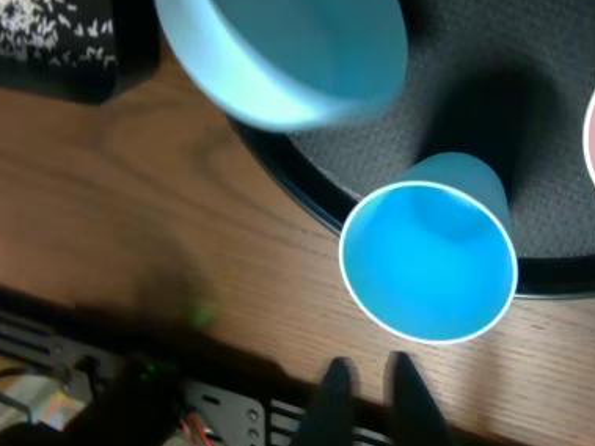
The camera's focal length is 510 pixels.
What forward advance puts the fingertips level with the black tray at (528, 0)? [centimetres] 19.1 cm
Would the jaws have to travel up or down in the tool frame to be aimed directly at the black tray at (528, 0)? Up
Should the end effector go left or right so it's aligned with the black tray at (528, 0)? Right
